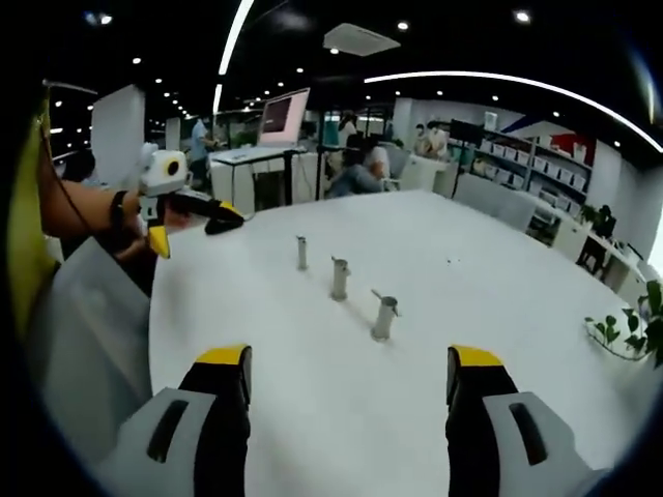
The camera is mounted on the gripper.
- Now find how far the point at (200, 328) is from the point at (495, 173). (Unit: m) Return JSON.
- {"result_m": 5.47}
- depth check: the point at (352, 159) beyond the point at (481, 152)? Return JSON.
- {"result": false}
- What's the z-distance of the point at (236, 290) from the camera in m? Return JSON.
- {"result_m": 0.33}
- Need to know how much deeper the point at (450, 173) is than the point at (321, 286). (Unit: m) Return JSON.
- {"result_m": 3.08}
